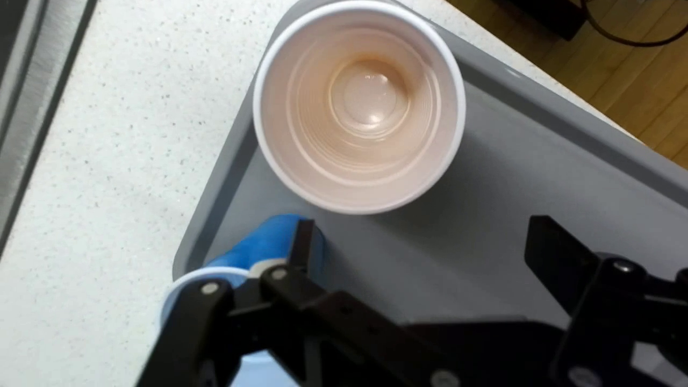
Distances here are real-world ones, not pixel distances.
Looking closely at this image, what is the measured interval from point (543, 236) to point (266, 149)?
0.407ft

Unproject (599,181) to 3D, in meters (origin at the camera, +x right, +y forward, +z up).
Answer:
(0.184, 0.287, 0.005)

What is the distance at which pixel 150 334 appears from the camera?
0.38m

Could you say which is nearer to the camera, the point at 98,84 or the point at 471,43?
the point at 471,43

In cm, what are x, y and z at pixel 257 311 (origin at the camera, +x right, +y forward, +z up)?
(-2.4, 10.5, -3.3)

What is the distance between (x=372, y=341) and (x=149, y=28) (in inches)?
11.73

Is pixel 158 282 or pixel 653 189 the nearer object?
pixel 653 189

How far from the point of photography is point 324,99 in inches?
9.93

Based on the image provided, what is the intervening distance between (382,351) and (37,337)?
0.46 meters

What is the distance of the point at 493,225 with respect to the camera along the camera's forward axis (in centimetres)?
30.5

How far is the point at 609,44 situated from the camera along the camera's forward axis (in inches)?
40.65

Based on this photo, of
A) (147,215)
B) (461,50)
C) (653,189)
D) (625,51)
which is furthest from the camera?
(625,51)

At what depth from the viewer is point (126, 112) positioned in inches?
12.22

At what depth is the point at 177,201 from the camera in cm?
33.0

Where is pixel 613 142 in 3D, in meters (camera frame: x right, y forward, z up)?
(0.178, 0.263, 0.031)

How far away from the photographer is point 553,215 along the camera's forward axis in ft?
0.98

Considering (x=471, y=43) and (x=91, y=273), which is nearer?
(x=471, y=43)

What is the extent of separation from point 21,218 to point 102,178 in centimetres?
9.4

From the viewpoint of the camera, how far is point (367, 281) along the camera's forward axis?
330mm

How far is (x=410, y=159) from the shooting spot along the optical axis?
0.21 m

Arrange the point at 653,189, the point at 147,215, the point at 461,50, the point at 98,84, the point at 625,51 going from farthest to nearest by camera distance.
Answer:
the point at 625,51
the point at 147,215
the point at 98,84
the point at 653,189
the point at 461,50

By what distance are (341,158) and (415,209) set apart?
9.9 centimetres

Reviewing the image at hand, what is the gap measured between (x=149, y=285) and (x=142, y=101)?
0.546 feet
